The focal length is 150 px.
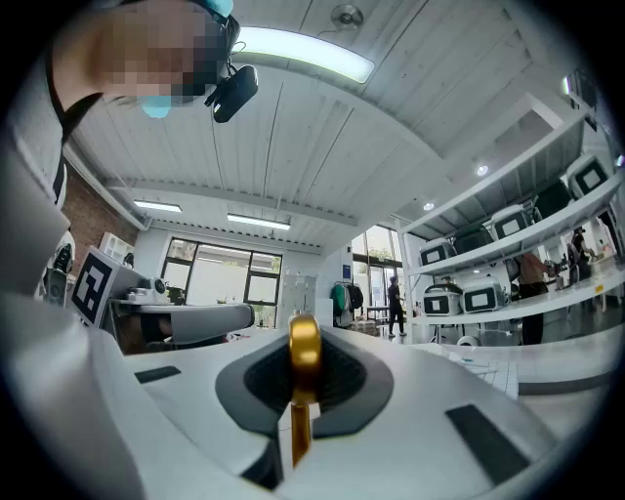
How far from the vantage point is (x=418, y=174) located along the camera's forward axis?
163.5 cm

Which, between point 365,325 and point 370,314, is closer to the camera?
point 365,325

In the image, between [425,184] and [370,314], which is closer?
[425,184]

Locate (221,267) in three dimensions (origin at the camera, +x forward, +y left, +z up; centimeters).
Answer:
(353.8, 241.2, -44.8)

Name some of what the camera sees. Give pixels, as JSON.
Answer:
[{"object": "gold bar", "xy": [304, 366]}]

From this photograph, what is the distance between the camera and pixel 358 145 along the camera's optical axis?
1464 millimetres

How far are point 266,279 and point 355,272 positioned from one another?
2.733 m

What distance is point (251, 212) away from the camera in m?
2.796

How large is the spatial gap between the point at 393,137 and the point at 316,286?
3.307 meters

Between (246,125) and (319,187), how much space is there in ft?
4.191

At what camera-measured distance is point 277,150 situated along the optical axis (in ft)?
5.127

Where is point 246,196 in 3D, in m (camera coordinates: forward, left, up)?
(2.222, 1.076, 0.872)

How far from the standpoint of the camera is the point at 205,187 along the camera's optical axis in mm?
2008

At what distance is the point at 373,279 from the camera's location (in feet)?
15.413

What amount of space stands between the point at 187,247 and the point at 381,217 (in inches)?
185.23

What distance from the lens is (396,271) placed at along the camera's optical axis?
5135 mm

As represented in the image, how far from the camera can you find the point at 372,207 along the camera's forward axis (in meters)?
2.511

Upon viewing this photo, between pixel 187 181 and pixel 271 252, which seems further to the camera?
pixel 271 252
